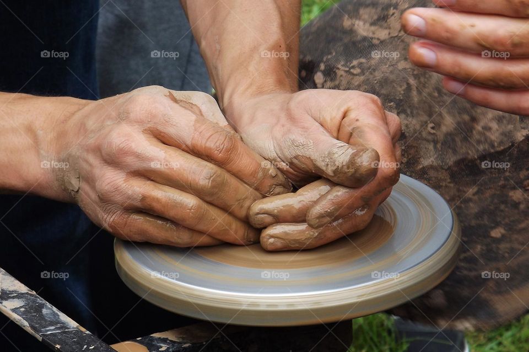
### Of the metal wheel disc at (307, 274) and the spot at (475, 172), which is a longer way from the camera?
I'd go with the spot at (475, 172).

### Along the viewing direction, how far away is the spot at (166, 278)? (Unit: mm)
The depth is 643 mm.

### the depth at the spot at (198, 289)? (Unit: mm)
The camera is 629 mm from the spot at (198, 289).

### Estimate depth: the spot at (519, 57). (Unit: mm)
The depth is 613 mm.

### What is the true 3D distance from the spot at (166, 278) to the spot at (519, 57)? (Unit: mm)
Somewhere around 296 mm.

